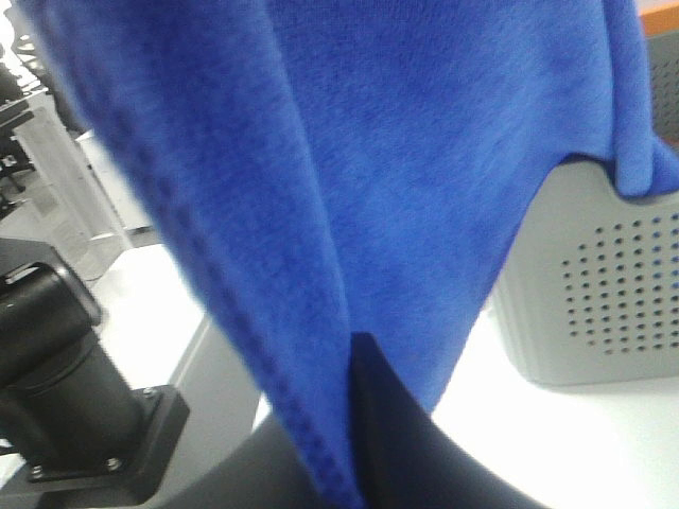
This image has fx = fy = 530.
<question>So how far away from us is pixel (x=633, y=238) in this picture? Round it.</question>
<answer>About 0.29 meters.</answer>
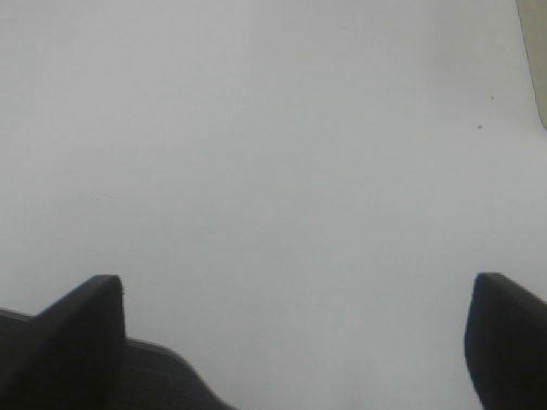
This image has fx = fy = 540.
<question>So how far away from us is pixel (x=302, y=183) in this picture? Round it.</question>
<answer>About 0.39 meters.</answer>
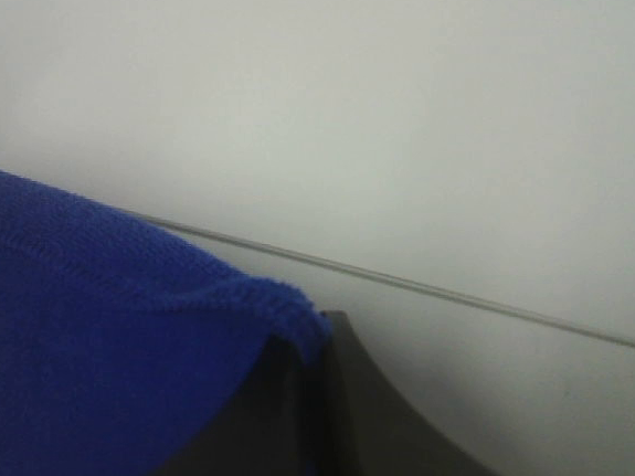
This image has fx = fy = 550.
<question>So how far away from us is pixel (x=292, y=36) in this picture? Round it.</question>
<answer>About 0.26 meters.</answer>
